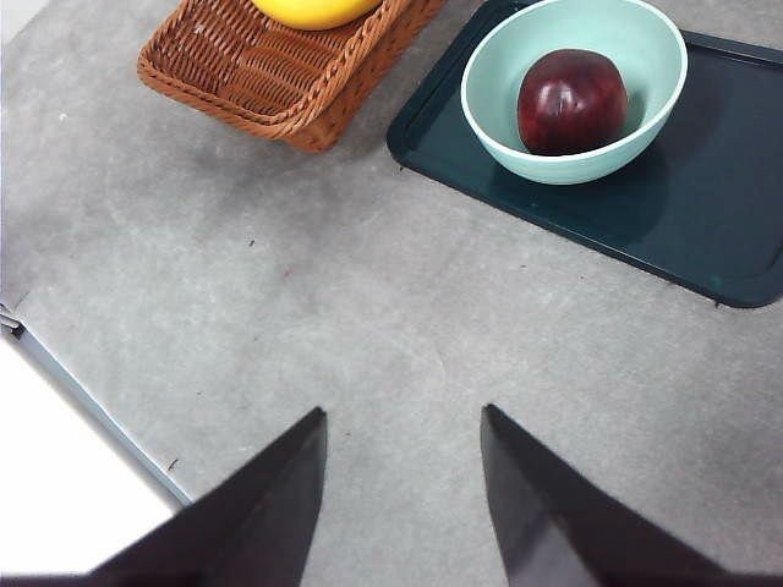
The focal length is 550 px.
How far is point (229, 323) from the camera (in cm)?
38.0
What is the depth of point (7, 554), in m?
0.355
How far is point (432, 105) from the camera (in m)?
0.405
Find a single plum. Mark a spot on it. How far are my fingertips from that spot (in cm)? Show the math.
Where the fingertips would meet: pixel (405, 424), depth: about 12.3 cm
Single plum: pixel (571, 100), depth: about 30.4 cm
Forward = object depth - fingertip depth = 30.4 - 12.3 = 18.1 cm
Right of the fingertips: about 9.3 cm
Down from the fingertips: about -13.5 cm
Distance = sqrt(forward^2 + right^2 + down^2) = sqrt(18.1^2 + 9.3^2 + (-13.5)^2) = 24.4 cm
